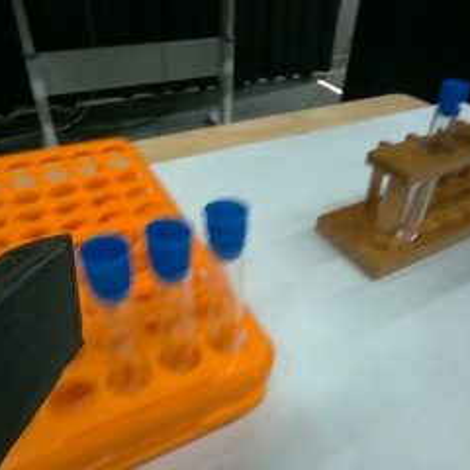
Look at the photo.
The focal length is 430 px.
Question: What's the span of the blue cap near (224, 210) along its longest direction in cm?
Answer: close to 2.2 centimeters

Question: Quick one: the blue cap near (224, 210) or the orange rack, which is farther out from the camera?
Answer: It's the orange rack.

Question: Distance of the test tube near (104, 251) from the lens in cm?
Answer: The test tube near (104, 251) sits about 13.4 centimeters away.

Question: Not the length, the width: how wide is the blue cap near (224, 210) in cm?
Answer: About 1.3 centimeters.

